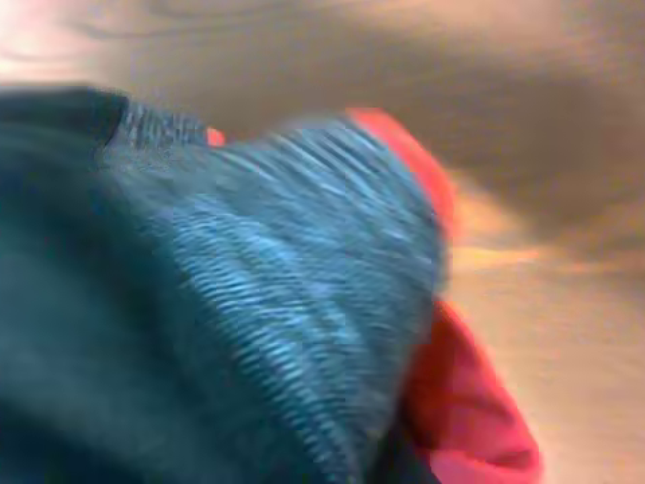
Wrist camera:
(1) Give the 3D distance separating the point at (609, 92) and the point at (608, 449).
Solution: Approx. 0.186 m
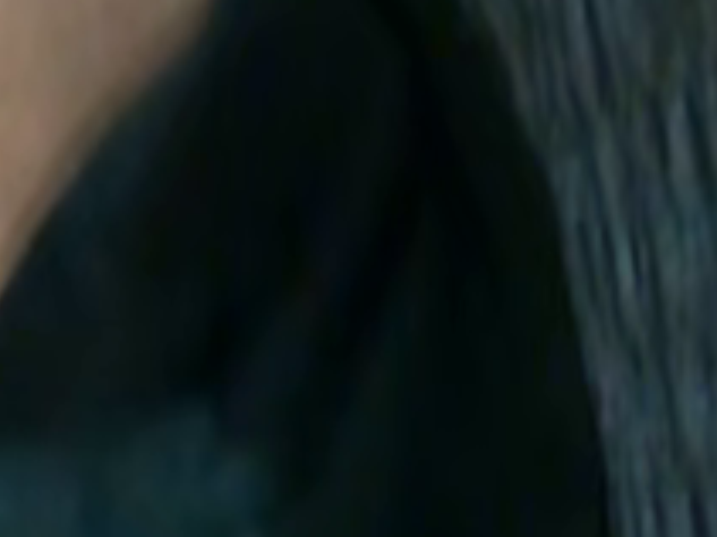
(2) Give the 3D distance separating the point at (76, 202) and the point at (457, 171).
Solution: Approx. 0.057 m
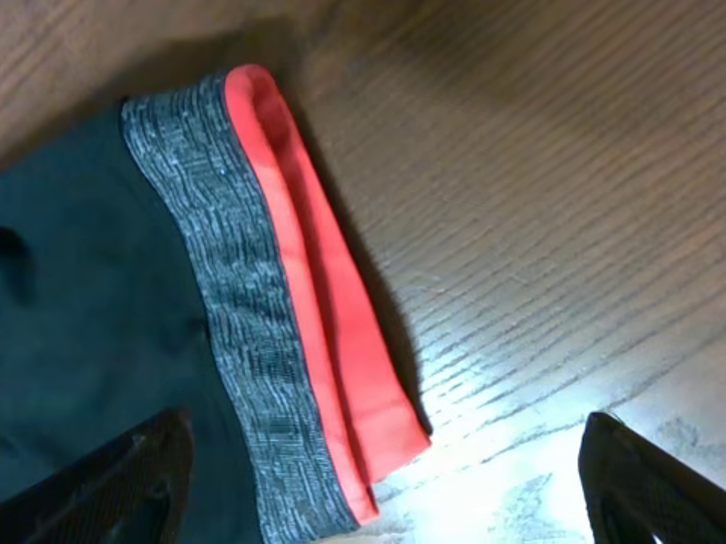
(3) Give the 3D distance separating the point at (425, 410) and the waistband near (210, 287).
Solution: Approx. 0.102 m
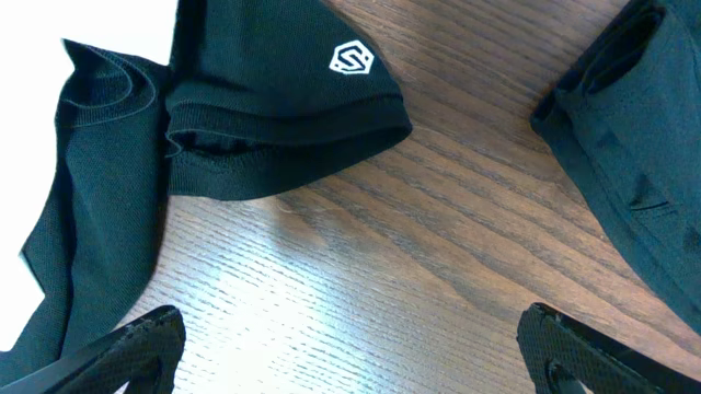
(4) Give the 3D distance separating the point at (81, 314) and the small white logo near (352, 58).
Solution: Approx. 0.168 m
